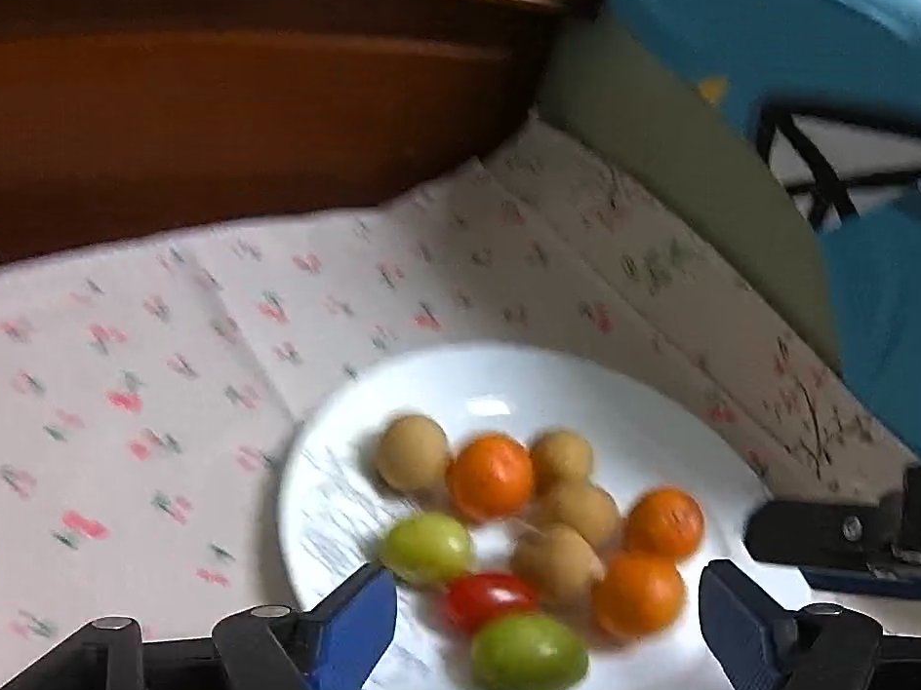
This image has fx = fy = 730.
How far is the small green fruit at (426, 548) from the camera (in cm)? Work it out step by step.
True size ≈ 2.4 cm
Edges: (411, 514), (441, 583)
Size in pixels = √((441 - 411)² + (583 - 514)²) = 75 px
Distance from the camera = focal length × true size / size in pixels = 730 × 2.4 / 75 = 23.4 cm
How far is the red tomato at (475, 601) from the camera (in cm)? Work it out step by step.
True size ≈ 2.7 cm
Edges: (445, 614), (523, 582)
Size in pixels = √((523 - 445)² + (614 - 582)²) = 84 px
Distance from the camera = focal length × true size / size in pixels = 730 × 2.7 / 84 = 23.5 cm
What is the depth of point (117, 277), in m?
0.294
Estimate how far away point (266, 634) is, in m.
0.093
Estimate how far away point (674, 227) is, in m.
0.344
